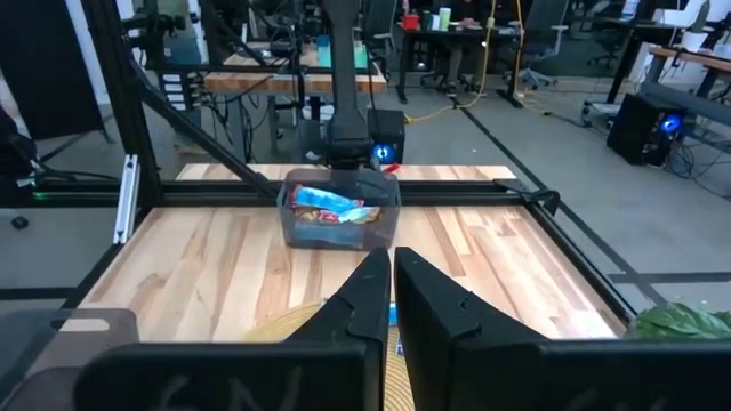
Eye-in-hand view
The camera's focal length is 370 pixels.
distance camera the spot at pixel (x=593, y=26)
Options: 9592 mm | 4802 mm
4802 mm
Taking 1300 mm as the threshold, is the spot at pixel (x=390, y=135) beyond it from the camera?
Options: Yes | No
Yes
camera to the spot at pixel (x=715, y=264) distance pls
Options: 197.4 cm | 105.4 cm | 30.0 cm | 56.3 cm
197.4 cm
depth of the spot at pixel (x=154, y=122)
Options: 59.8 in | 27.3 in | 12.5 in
27.3 in
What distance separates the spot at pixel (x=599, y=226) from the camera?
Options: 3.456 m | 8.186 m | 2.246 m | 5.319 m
2.246 m
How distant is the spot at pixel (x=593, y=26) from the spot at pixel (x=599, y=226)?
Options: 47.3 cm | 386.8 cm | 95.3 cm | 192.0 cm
386.8 cm
